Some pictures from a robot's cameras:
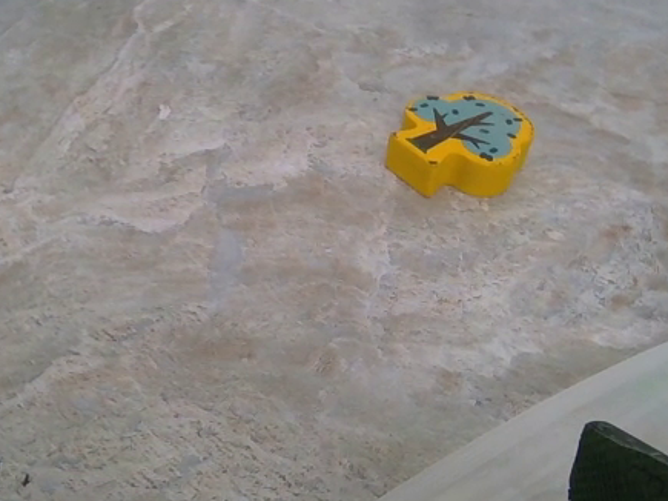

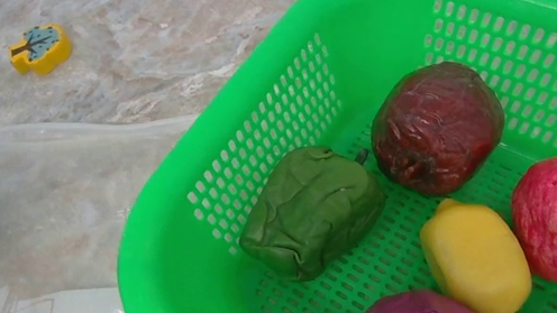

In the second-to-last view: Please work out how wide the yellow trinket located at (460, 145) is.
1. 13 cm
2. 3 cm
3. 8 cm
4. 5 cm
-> 4
